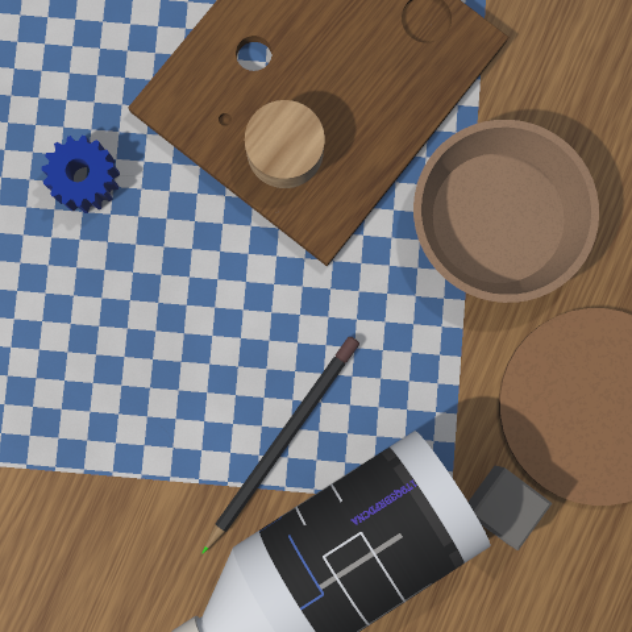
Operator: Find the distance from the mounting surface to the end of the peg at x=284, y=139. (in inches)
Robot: 0.9
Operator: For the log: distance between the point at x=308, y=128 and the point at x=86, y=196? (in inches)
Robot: 4.7
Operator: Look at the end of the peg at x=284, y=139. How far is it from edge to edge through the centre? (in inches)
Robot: 1.6
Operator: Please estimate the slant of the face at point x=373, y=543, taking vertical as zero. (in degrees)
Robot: 85
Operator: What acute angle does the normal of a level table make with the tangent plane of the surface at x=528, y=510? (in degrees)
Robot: 90
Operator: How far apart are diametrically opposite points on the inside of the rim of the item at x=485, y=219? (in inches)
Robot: 3.4
